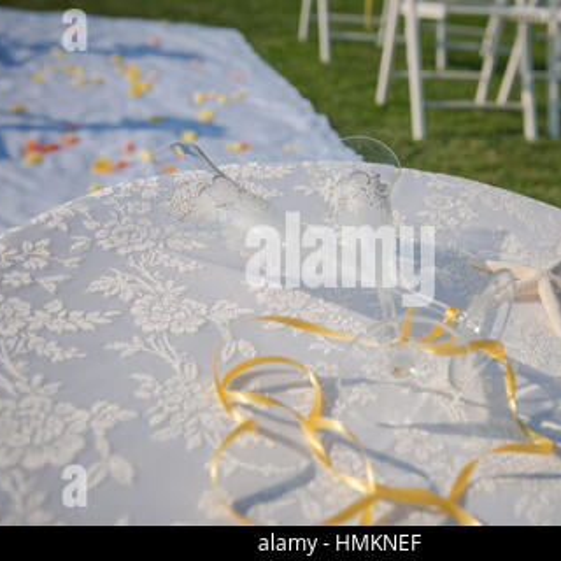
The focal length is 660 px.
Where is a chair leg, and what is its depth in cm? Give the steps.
Location: (528, 83)
Edges: (523, 21), (530, 139)
Size in pixels = sqrt((530 - 523)^2 + (139 - 21)^2) = 118 px
Real size ≈ 42.0 cm
Depth = focal length * real size / size in pixels = 660 * 42.0 / 118 = 234.9 cm
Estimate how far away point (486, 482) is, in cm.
68.3
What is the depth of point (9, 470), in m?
0.649
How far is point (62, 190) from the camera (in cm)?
171.5
